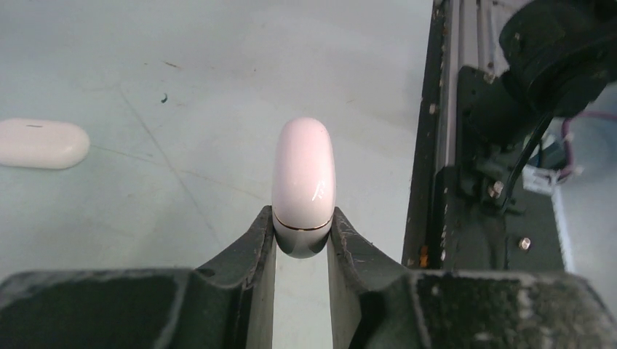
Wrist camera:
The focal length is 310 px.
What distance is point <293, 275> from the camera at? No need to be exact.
9 inches
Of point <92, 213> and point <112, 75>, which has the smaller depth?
Point <92, 213>
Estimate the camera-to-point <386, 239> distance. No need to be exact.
11 inches
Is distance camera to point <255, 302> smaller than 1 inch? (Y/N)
N
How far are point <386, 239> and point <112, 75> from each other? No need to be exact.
12 inches
